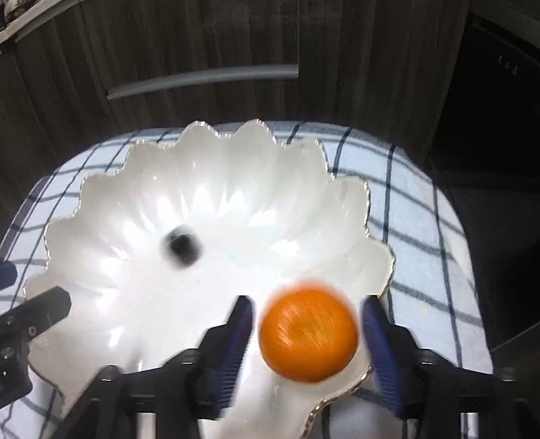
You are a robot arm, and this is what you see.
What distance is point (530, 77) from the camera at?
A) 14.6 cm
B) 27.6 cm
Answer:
B)
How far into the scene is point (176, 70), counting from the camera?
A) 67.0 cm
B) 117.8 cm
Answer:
A)
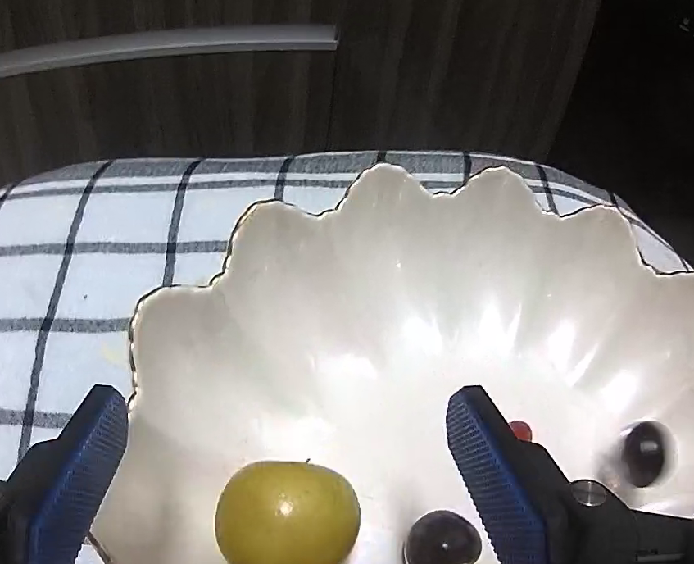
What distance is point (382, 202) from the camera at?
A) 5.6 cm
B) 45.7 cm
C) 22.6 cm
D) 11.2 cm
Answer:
C)
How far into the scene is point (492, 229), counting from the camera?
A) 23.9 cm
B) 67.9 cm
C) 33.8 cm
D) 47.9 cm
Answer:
A)
